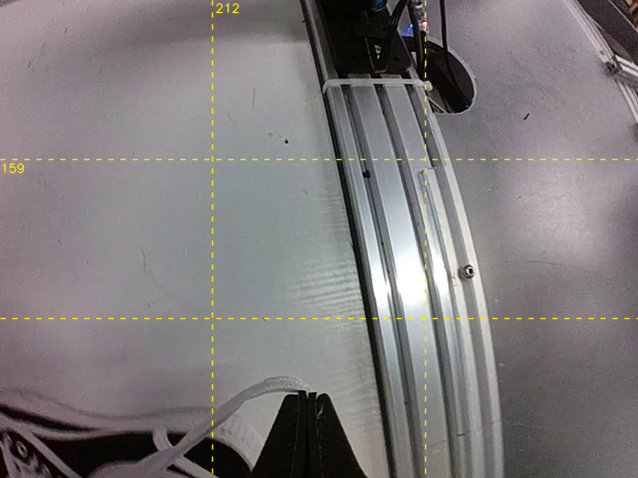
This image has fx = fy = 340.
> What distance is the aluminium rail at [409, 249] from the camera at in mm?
234 mm
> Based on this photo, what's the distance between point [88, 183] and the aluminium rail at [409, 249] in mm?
248 mm
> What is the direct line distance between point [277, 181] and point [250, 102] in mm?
75 mm
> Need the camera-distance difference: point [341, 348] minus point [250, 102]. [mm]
-39 mm
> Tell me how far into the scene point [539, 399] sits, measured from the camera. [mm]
217 mm
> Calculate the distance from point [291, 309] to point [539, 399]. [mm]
224 mm
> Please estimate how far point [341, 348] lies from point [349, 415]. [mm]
49 mm
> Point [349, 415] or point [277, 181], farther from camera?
point [277, 181]
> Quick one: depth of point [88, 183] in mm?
224 mm
